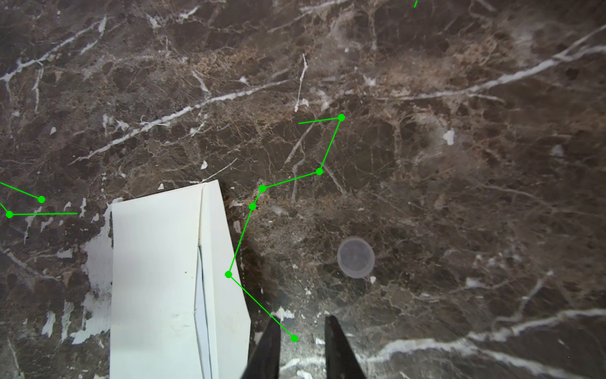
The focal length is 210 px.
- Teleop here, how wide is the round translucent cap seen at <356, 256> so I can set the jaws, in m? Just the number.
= 0.029
